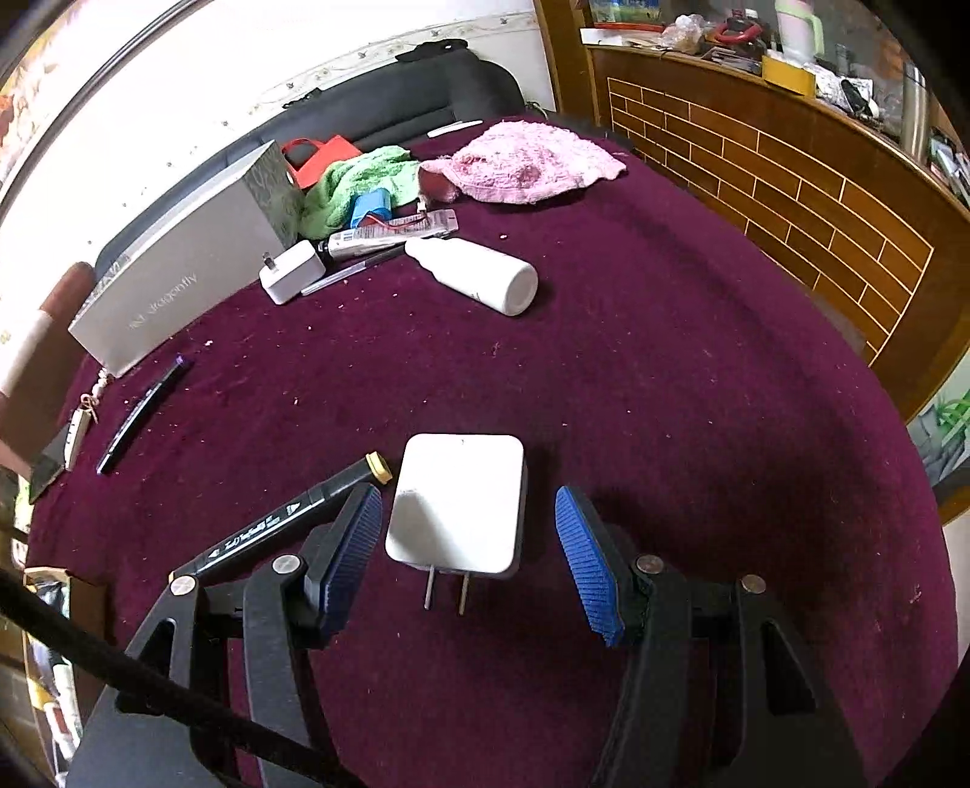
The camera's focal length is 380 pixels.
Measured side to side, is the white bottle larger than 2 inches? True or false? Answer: False.
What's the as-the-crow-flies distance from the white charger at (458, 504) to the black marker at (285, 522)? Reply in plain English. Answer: About 3.3 inches apart.
